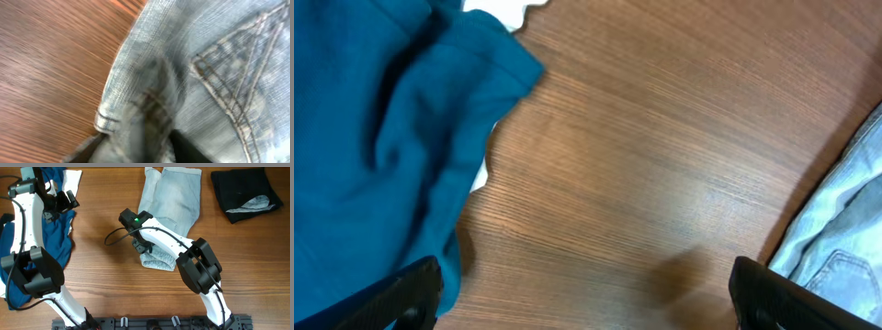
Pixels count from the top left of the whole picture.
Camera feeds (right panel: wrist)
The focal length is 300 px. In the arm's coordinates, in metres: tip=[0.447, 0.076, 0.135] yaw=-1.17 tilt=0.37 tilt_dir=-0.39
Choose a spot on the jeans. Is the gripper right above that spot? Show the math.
Jeans: at (845, 228)
Where the gripper would land: (537, 172)
Error right in the picture: about 0.332 m
Error up in the picture: about -0.079 m
Picture right, in the arm's axes = (cos(yaw), sin(yaw)) = (cos(-1.17), sin(-1.17)) = (0.390, -0.921)
Picture up, in the arm's axes = (-sin(yaw), cos(yaw)) = (0.921, 0.390)
Move = error right * picture right + error up * picture up = 0.332 * (0.390, -0.921) + (-0.079) * (0.921, 0.390) = (0.057, -0.337) m
Target = tip + move = (0.447, 0.076) + (0.057, -0.337) = (0.504, -0.261) m
Distance to move = sqrt(0.057^2 + (-0.337)^2) = 0.342 m
Lined up (within 0.02 m)? 0.342 >= 0.02, so no
